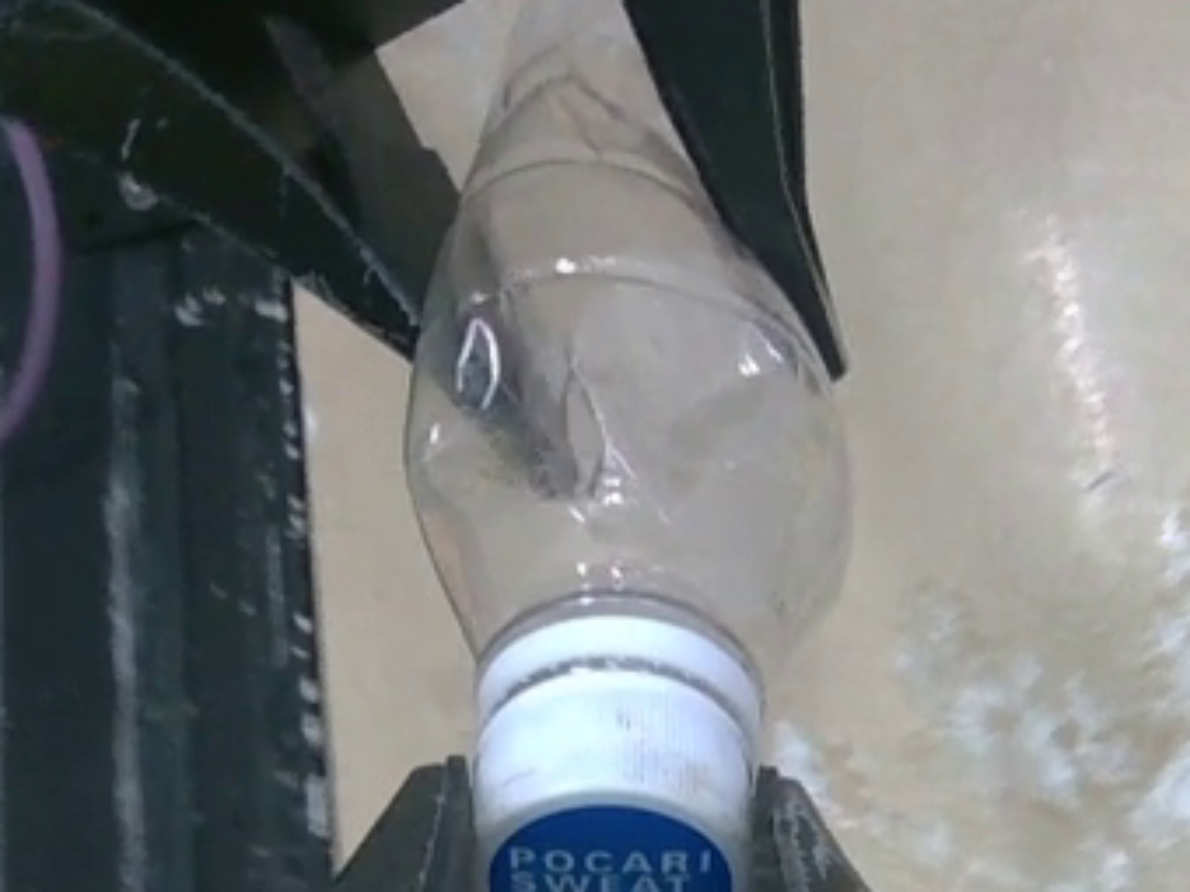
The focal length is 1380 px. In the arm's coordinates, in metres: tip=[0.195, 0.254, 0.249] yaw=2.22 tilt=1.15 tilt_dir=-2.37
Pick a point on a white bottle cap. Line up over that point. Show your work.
White bottle cap: pixel (621, 722)
Where the gripper would land: (616, 805)
Error right in the image ≈ 0.006 m
Error up in the image ≈ 0.004 m
Image right, in the arm's axes = (cos(yaw), sin(yaw)) = (cos(2.22), sin(2.22)) = (-0.605, 0.797)
Image up, in the arm's axes = (-sin(yaw), cos(yaw)) = (-0.797, -0.605)
Move = error right × image right + error up × image up = 0.006 × (-0.605, 0.797) + 0.004 × (-0.797, -0.605) = (-0.007, 0.002) m
Target = tip + move = (0.195, 0.254) + (-0.007, 0.002) = (0.188, 0.256) m
Distance to move = √((-0.007)² + 0.002²) = 0.007 m
Lined up before the move (within 0.02 m)? 0.007 < 0.02, so yes
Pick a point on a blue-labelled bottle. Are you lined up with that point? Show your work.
Blue-labelled bottle: pixel (628, 477)
Where the gripper would land: (616, 805)
Error right in the image ≈ 0.002 m
Error up in the image ≈ 0.035 m
Image right, in the arm's axes = (cos(yaw), sin(yaw)) = (cos(2.22), sin(2.22)) = (-0.605, 0.797)
Image up, in the arm's axes = (-sin(yaw), cos(yaw)) = (-0.797, -0.605)
Move = error right × image right + error up × image up = 0.002 × (-0.605, 0.797) + 0.035 × (-0.797, -0.605) = (-0.029, -0.020) m
Target = tip + move = (0.195, 0.254) + (-0.029, -0.020) = (0.166, 0.234) m
Distance to move = √((-0.029)² + (-0.020)²) = 0.035 m
Lined up (within 0.02 m)? 0.035 ≥ 0.02, so no
